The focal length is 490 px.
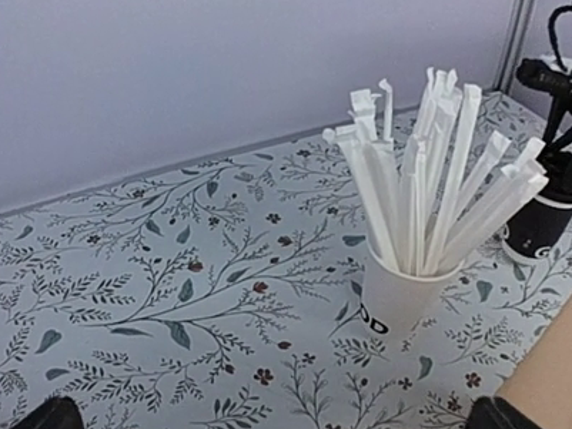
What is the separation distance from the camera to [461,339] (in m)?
0.46

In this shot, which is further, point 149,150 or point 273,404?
point 149,150

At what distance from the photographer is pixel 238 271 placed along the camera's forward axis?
0.51m

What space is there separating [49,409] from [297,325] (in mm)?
391

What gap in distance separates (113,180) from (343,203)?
0.30 m

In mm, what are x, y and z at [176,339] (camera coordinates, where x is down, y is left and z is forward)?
(119, 103, 441)

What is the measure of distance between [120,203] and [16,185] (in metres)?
0.14

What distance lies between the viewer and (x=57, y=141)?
0.55 meters

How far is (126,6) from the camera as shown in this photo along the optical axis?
495 millimetres

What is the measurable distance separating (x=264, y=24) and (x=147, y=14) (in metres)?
0.16

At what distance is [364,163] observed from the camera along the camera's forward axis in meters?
0.33

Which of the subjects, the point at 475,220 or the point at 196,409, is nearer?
the point at 475,220

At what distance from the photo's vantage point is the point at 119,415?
0.38 meters

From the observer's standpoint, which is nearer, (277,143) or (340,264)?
(340,264)

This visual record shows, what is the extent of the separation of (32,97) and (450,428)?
0.56m

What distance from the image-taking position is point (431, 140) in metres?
0.34

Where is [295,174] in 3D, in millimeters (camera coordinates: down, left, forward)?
(-53, -13, 648)

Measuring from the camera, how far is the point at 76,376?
1.308 ft

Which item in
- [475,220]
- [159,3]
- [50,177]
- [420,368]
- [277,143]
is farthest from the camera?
[277,143]

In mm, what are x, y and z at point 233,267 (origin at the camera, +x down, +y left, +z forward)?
(57, 56, 517)

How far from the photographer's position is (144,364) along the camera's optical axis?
1.372 feet

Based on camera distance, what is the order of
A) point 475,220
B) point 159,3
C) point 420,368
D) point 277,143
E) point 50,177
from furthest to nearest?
point 277,143 > point 50,177 > point 159,3 > point 420,368 > point 475,220

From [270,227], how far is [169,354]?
0.20m
